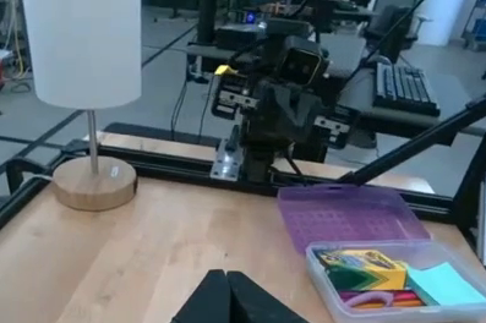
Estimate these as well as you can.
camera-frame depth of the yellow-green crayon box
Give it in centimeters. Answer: 49.9
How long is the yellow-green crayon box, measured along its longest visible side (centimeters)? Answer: 10.2
